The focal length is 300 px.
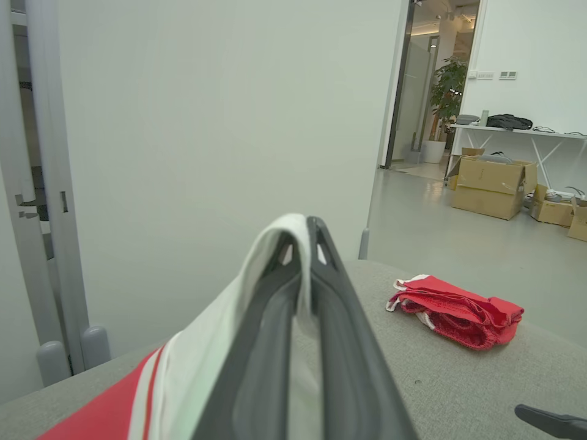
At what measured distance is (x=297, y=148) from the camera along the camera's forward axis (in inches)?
32.60

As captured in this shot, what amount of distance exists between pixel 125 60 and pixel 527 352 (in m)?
0.751

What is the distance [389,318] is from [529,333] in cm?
21.7

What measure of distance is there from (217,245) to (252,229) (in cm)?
10.5

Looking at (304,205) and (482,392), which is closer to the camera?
(482,392)

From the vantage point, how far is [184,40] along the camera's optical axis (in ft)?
1.765

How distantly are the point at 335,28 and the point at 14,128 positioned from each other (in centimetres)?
76.9

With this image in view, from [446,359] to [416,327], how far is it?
59mm

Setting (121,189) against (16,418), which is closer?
(16,418)

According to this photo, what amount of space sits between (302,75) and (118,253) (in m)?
0.605

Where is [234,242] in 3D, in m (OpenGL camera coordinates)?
(-0.144, -0.055, -0.749)

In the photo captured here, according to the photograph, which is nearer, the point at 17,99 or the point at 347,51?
the point at 17,99

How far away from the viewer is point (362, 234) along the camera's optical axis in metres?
1.187

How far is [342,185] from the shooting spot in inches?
40.94

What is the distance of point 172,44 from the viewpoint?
0.525 m

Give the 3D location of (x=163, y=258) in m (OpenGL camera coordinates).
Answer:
(-0.269, -0.081, -0.626)

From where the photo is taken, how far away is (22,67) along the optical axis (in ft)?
1.282

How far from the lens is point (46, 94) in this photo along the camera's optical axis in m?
0.419

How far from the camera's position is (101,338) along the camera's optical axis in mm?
568

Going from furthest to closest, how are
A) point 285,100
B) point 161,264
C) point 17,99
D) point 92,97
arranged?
point 285,100, point 161,264, point 92,97, point 17,99

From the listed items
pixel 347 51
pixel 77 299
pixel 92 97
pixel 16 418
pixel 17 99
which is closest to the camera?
pixel 16 418

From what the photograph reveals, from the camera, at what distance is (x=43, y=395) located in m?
0.281

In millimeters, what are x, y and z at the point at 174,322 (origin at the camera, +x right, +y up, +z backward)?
(-268, -234, -684)
